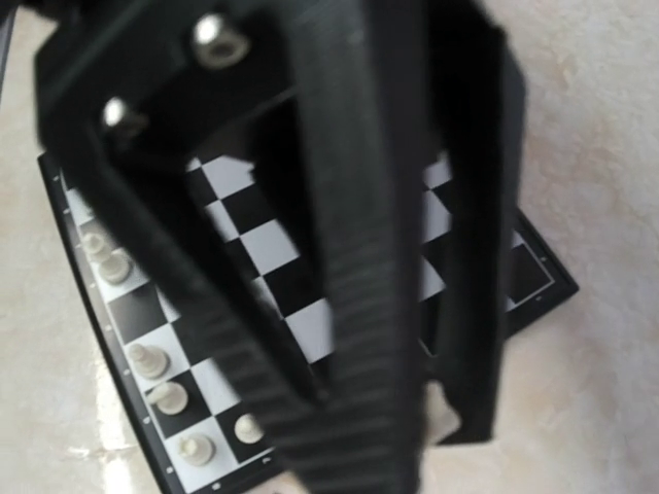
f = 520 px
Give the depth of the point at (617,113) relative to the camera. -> I'd say 40.3 cm.
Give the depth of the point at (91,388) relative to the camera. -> I'd say 30.8 cm.
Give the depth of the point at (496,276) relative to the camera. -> I'd say 9.4 cm.
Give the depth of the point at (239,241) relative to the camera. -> I'd say 33.3 cm.
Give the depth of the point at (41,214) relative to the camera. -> I'd say 36.3 cm.
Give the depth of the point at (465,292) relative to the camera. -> I'd say 9.7 cm.
